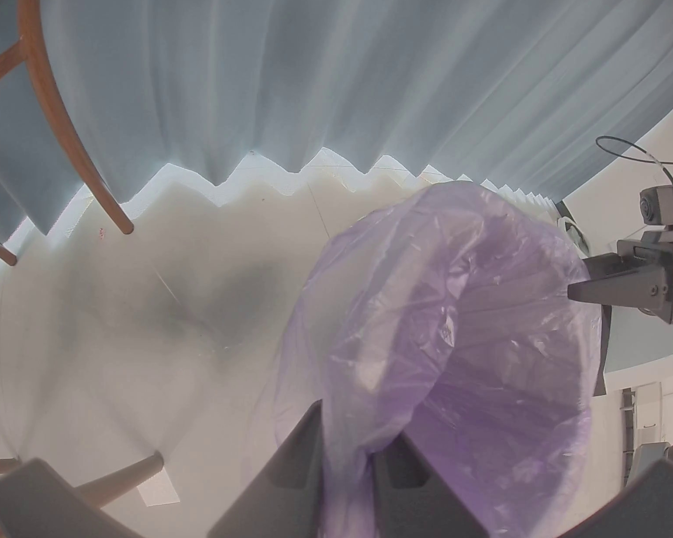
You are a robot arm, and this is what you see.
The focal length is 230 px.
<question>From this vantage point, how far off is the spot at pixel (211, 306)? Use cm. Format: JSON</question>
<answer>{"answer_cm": 36.0}</answer>
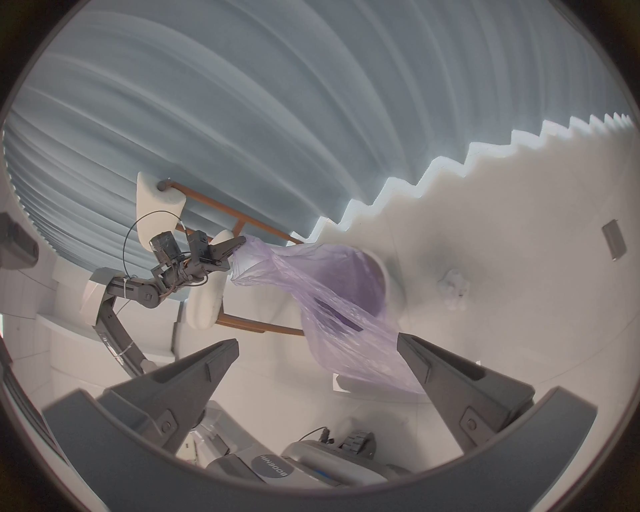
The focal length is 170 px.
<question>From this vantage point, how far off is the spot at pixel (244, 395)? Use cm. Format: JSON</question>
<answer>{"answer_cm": 84.9}</answer>
